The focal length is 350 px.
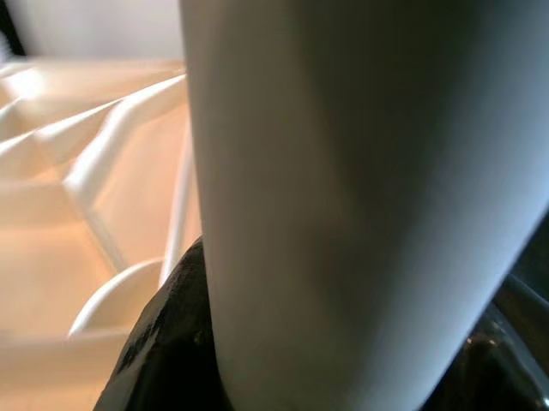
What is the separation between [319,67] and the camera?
39 mm

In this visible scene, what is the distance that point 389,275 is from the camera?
50mm

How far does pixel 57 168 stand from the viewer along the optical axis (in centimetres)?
26.4

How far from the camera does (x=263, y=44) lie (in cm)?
3.6

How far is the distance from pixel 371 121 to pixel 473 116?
0.012m

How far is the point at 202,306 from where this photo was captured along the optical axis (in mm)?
62

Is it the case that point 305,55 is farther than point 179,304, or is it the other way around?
point 179,304

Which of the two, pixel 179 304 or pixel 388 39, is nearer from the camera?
pixel 388 39

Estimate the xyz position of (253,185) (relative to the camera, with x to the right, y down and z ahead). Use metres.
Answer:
(-0.003, -0.002, 0.046)

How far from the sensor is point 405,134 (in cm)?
4.1

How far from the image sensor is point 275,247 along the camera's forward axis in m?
0.052

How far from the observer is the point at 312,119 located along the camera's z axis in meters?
0.041

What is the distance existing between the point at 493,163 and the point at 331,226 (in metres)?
0.023

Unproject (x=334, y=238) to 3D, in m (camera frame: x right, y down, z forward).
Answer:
(0.008, 0.005, 0.048)

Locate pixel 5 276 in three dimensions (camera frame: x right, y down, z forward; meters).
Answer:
(-0.138, 0.038, 0.177)

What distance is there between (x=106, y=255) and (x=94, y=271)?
0.041 feet

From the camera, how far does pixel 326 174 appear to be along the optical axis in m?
0.044
